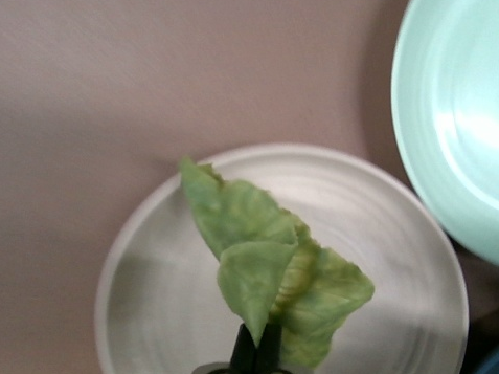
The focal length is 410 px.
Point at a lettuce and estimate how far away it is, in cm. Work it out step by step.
Position in the image: (278, 278)
Endpoints: (190, 207), (336, 329)
Size in pixels = √((336 − 190)² + (329 − 207)²) = 190 px
Physical size ≈ 7.5 cm
Distance from the camera = focal length × physical size ÷ size in pixels = 410 × 7.5 ÷ 190 = 16.2 cm
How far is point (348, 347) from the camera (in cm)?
24.2
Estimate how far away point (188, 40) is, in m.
0.218
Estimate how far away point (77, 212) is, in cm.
23.2
